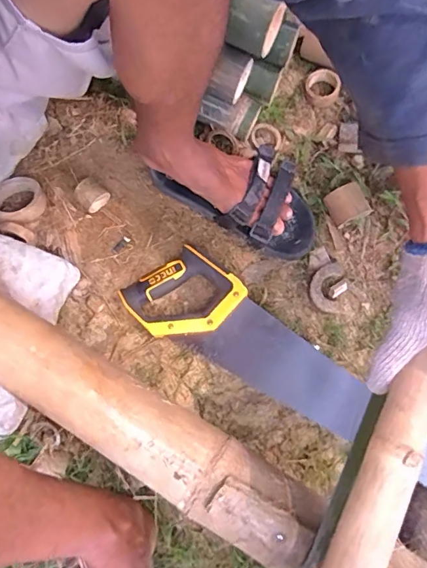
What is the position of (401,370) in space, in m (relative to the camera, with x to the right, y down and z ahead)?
(0.159, 0.073, 0.386)

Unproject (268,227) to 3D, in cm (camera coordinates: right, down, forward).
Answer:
(8.0, -8.3, 65.1)

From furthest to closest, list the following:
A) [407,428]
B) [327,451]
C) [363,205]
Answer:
[363,205] > [327,451] > [407,428]

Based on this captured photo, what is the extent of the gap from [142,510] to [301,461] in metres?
0.215

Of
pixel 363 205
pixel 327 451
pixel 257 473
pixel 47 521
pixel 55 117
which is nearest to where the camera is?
pixel 47 521

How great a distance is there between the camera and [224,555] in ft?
1.953

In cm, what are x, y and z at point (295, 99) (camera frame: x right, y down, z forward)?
(13.6, -31.0, 74.3)

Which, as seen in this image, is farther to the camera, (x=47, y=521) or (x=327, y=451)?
(x=327, y=451)

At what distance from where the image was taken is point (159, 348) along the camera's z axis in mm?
642

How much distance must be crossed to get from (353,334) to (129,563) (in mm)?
410

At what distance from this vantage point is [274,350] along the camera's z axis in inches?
24.14

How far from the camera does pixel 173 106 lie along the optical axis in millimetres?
447

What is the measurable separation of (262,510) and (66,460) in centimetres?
29.4

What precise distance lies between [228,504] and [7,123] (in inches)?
18.78

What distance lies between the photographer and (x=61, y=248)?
2.229 ft

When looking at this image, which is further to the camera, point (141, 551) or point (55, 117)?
point (55, 117)

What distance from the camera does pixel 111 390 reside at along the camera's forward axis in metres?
0.486

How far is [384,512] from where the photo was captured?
35.3 cm

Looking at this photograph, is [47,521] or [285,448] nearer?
[47,521]

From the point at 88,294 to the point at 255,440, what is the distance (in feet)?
1.028

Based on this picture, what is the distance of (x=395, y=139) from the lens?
1.152 ft

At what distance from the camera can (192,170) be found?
60.1cm

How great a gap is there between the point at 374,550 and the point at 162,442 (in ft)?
0.701
